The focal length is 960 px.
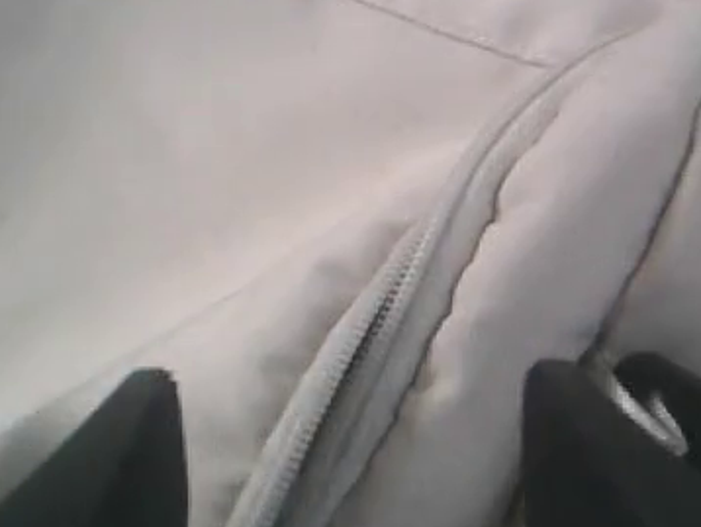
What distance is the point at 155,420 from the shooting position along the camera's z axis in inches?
4.18

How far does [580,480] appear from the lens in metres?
0.097

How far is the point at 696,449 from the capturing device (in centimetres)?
16.1

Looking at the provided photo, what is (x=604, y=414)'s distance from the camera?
0.102m

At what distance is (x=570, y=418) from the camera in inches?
4.01

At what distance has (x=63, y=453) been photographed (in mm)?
97

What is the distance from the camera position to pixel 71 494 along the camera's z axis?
9.0cm
